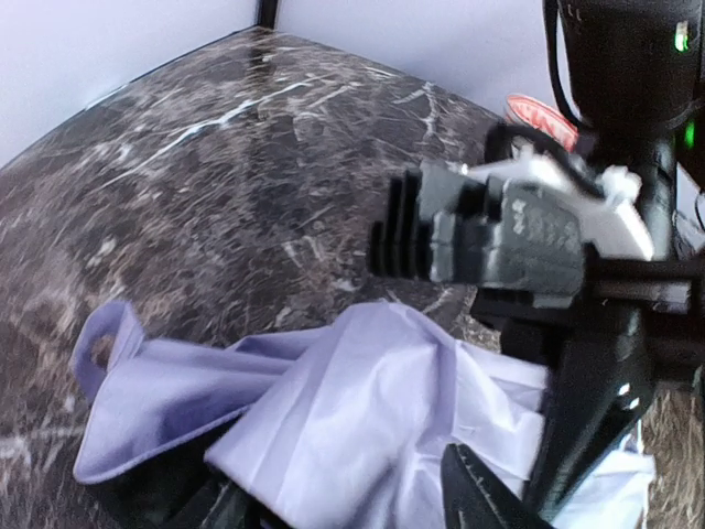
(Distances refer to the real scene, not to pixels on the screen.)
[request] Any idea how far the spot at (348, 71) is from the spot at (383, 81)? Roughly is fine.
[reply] 5 centimetres
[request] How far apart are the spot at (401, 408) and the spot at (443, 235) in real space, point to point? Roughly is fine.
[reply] 5 centimetres
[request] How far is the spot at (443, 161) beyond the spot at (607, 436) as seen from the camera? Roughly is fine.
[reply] 25 centimetres
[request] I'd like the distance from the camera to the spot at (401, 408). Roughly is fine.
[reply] 10 centimetres
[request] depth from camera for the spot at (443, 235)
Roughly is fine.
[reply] 7 centimetres
